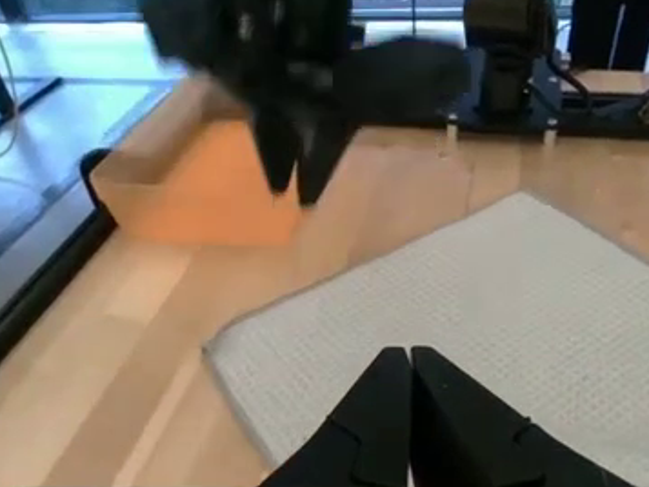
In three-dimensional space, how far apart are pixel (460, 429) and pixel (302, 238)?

0.488 m

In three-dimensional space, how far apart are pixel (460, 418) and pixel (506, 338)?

0.380 m

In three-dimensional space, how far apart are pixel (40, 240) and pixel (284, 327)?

1.921 m

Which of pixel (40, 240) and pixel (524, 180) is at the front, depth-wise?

Pixel (524, 180)

